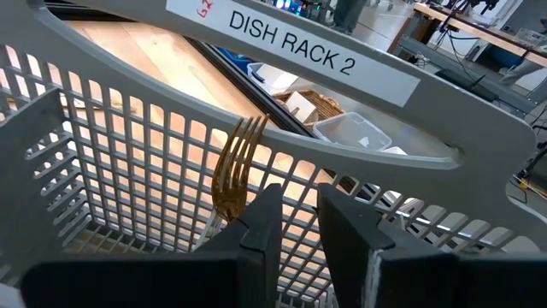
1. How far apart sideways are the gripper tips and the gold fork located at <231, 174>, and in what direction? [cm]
Close to 3.2cm left.
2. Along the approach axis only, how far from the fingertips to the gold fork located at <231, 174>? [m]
The gold fork located at <231, 174>: 0.031m.
